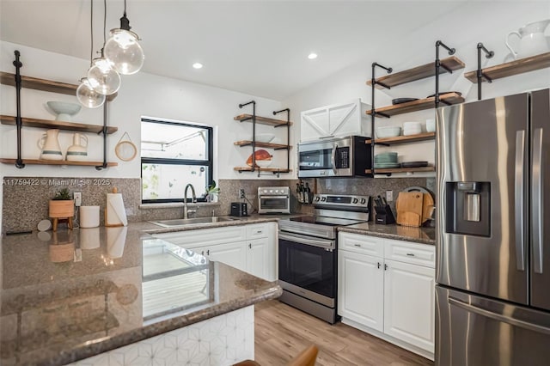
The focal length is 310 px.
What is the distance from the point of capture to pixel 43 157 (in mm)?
2543

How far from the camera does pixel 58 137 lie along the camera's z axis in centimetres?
271

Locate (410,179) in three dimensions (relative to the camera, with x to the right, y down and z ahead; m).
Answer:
(1.33, -0.03, 3.03)

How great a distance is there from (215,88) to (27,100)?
1.87 metres

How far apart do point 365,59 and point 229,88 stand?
5.42 ft

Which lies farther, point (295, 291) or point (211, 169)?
point (211, 169)

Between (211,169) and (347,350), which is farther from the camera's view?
(211,169)

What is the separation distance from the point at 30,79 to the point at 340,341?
3.30 meters

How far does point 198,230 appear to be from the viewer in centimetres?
293

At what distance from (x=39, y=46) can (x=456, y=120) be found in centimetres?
329

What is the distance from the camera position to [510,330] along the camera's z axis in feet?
5.70

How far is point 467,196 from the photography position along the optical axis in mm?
1938

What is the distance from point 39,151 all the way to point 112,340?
100 inches

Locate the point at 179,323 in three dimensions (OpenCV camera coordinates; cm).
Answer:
(-27, 39, 86)

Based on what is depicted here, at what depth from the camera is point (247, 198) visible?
4.05m

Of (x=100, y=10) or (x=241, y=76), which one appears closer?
(x=100, y=10)

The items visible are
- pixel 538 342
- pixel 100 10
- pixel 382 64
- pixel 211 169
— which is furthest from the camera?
pixel 211 169

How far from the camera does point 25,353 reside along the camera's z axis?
2.26 feet

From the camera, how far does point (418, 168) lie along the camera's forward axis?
108 inches

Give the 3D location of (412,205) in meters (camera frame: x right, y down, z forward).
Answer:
(1.30, 0.21, 2.89)

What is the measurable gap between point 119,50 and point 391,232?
228cm

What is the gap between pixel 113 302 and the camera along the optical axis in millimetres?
962

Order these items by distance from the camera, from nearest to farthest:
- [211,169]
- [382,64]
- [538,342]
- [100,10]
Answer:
1. [538,342]
2. [100,10]
3. [382,64]
4. [211,169]
